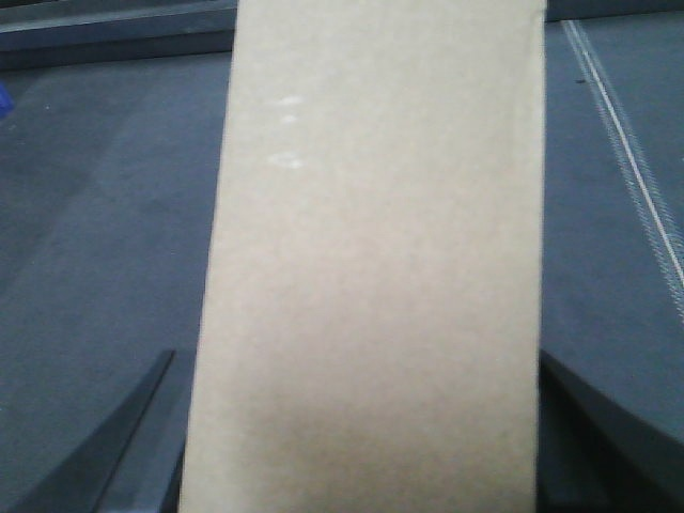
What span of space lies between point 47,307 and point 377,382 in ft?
1.946

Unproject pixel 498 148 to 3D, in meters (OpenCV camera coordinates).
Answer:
(0.024, -0.014, 0.080)

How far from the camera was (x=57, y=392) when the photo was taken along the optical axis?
0.484 m

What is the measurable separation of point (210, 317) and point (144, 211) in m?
0.638

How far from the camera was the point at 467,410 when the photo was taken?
7.7 centimetres

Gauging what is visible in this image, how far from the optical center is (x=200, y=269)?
570mm

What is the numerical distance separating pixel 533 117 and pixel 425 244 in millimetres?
26

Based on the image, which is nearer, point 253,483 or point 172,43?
point 253,483

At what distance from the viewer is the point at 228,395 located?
0.079 metres

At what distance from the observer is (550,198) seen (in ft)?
1.916

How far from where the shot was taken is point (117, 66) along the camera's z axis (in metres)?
1.098

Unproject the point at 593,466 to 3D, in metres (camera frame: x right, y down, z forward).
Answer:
(0.036, 0.032, 0.076)

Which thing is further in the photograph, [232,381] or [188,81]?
[188,81]

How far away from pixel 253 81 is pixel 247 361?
1.73 inches

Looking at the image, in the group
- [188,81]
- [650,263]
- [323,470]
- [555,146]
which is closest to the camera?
[323,470]

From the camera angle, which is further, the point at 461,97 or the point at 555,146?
the point at 555,146

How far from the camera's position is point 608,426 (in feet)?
0.253

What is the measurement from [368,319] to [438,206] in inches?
0.78

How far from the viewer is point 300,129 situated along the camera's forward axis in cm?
8.2

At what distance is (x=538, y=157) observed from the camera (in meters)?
0.080

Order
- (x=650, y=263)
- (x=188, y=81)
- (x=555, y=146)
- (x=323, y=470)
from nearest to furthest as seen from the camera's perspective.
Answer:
(x=323, y=470) → (x=650, y=263) → (x=555, y=146) → (x=188, y=81)

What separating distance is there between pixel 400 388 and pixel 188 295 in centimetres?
49.7

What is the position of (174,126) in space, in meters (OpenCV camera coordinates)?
(-0.261, -0.177, 0.832)
